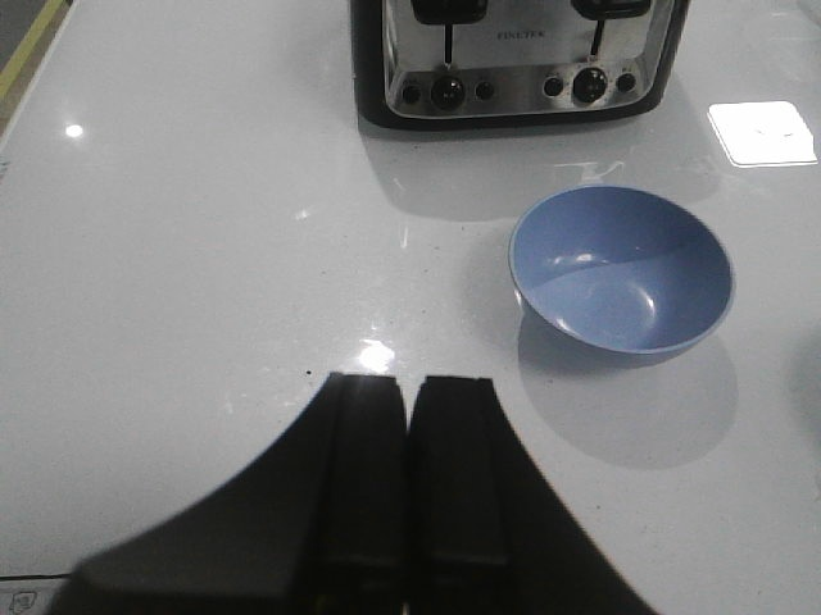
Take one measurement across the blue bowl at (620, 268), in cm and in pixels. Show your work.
Physical size ≈ 13.3 cm
Opposite edges: (511, 240), (730, 300)
Size in pixels = sqrt((730 - 511)^2 + (300 - 240)^2) = 227 px
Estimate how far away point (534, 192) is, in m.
0.51
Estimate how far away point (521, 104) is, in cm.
51.9
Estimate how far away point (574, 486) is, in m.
0.36
